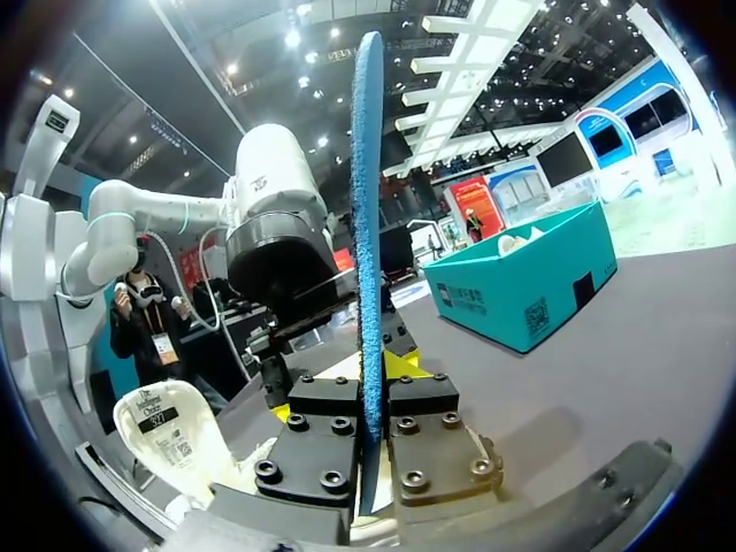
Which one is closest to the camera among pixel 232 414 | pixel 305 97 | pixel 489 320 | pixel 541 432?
pixel 541 432

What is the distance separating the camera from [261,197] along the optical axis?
207 mm

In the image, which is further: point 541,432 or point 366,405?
point 541,432

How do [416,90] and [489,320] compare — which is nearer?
[489,320]

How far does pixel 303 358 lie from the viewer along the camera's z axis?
762 millimetres

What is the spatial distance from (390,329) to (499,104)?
8415 millimetres

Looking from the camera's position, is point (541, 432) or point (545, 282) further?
point (545, 282)

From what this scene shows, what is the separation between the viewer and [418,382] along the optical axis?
0.269ft

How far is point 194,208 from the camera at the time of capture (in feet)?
1.56

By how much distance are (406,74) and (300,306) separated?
6.13 m

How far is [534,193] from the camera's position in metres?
5.97

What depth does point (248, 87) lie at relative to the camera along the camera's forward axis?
11.667 feet

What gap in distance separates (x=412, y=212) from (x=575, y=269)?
23.373 feet

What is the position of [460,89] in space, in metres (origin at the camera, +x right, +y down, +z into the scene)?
(2.280, -4.602, 4.871)

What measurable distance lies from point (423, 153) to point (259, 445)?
7999mm

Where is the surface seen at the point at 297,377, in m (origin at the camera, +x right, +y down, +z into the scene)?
(-0.200, 0.297, 0.572)

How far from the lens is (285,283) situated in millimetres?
168

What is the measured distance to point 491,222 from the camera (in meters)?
6.22

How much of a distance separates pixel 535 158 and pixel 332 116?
5979 mm

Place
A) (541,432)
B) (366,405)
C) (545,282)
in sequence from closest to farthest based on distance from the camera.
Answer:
(366,405), (541,432), (545,282)

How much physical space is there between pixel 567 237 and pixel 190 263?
6279 millimetres

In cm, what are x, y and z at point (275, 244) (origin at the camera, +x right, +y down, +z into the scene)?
(-6.0, -1.3, 14.1)

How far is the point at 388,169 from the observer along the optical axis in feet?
23.07
